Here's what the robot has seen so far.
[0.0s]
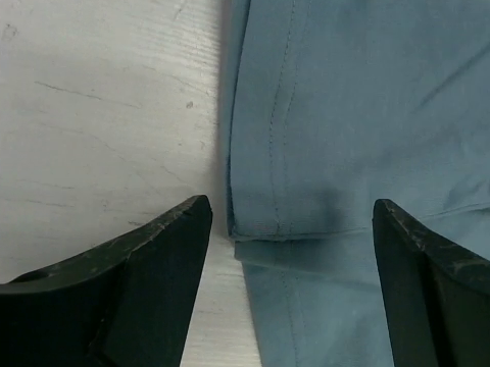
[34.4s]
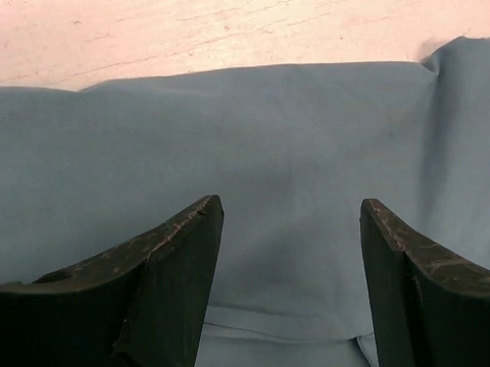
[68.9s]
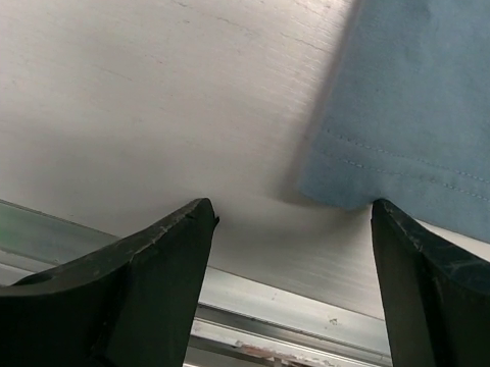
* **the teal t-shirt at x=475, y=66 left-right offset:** 6.6 cm to the right.
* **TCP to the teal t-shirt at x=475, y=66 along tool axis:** 3.4 cm.
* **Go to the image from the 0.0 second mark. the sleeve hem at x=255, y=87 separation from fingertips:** 5.3 cm.
